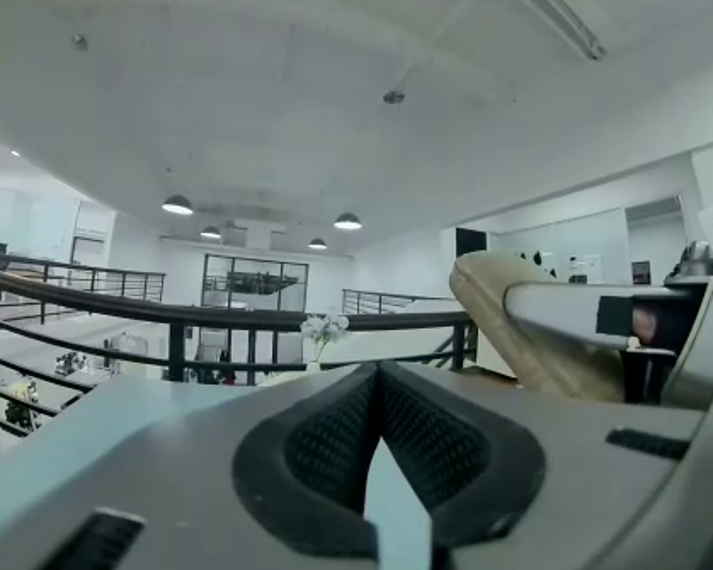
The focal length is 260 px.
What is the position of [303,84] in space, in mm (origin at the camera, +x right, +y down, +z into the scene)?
(-644, -2262, 2350)

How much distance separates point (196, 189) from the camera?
469.5cm

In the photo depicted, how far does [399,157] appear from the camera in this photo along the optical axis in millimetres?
3757

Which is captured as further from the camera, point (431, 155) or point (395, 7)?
point (431, 155)

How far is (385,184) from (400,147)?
1106 millimetres

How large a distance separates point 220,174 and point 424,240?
13.308 feet

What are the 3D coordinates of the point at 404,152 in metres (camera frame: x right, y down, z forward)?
(0.746, -2.066, 3.616)

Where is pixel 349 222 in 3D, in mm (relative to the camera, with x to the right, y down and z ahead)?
(-121, -1054, 4232)

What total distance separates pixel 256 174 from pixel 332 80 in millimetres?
2517

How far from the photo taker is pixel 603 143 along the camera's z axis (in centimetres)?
148.7

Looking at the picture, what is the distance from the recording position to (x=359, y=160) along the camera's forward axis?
388.0 centimetres

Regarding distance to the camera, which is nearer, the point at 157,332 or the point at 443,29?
the point at 443,29

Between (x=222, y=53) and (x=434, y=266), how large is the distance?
14.366 feet

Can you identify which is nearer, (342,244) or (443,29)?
(443,29)

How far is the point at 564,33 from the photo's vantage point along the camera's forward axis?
1.10 metres

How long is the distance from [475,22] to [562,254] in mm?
3613

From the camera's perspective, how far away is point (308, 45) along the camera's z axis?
5.984 ft

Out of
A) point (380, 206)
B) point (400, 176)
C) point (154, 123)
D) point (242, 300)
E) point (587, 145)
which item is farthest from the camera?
point (242, 300)

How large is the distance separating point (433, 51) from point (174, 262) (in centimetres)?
687.8

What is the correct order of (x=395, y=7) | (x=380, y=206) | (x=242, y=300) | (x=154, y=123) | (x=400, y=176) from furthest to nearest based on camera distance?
(x=242, y=300), (x=380, y=206), (x=400, y=176), (x=154, y=123), (x=395, y=7)

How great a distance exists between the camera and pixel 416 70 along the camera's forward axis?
6.866 ft

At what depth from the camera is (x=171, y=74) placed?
1.97 meters

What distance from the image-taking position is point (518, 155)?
91.99 inches
